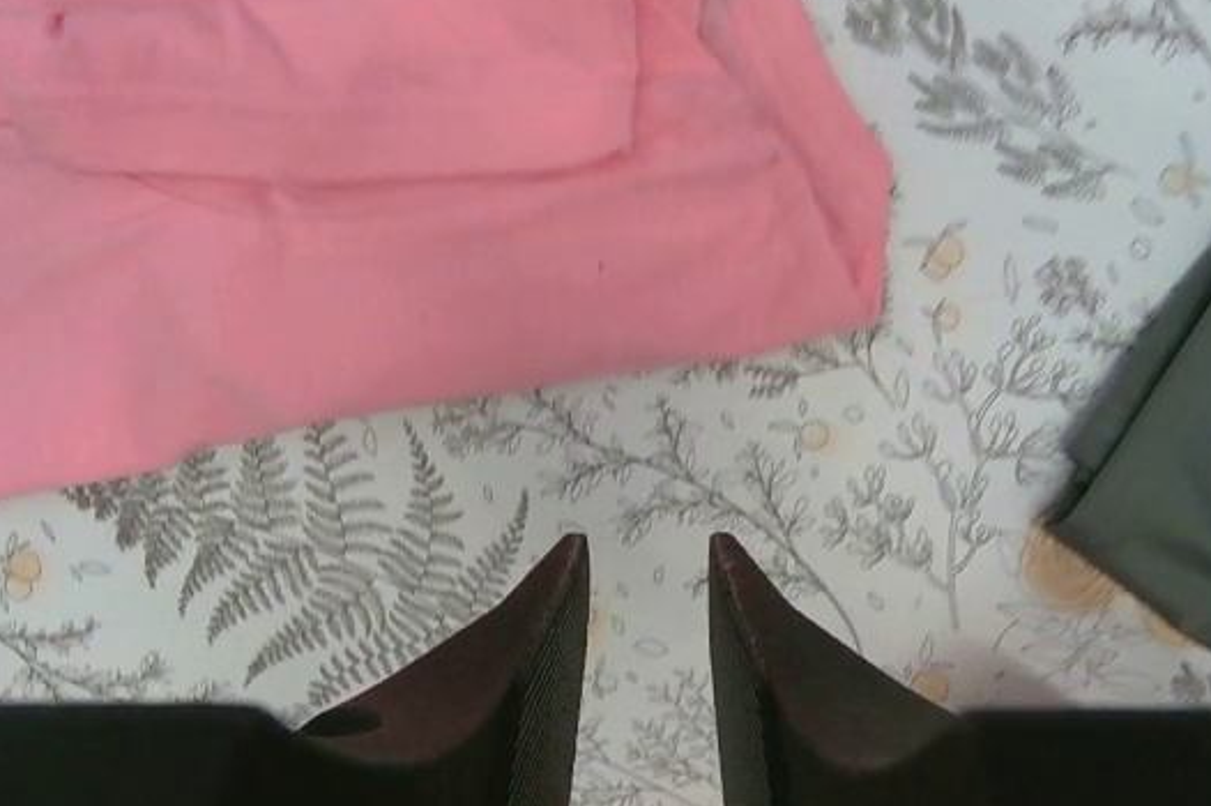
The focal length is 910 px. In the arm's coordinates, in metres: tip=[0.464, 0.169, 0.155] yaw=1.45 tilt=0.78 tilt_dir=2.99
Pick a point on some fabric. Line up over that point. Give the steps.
Fabric: pixel (302, 148)
Spot straight below the gripper: (638, 454)
Offset right in the image ≈ -0.100 m
Offset up in the image ≈ 0.093 m
Image right, in the arm's axes = (cos(yaw), sin(yaw)) = (cos(1.45), sin(1.45)) = (0.121, 0.993)
Image up, in the arm's axes = (-sin(yaw), cos(yaw)) = (-0.993, 0.121)
Move = offset right · image right + offset up · image up = -0.100 · (0.121, 0.993) + 0.093 · (-0.993, 0.121) = (-0.104, -0.088) m
Target = tip + move = (0.464, 0.169) + (-0.104, -0.088) = (0.360, 0.081) m
Length of the move = √((-0.104)² + (-0.088)²) = 0.136 m
Lined up already (within 0.02 m)? 0.136 ≥ 0.02, so no
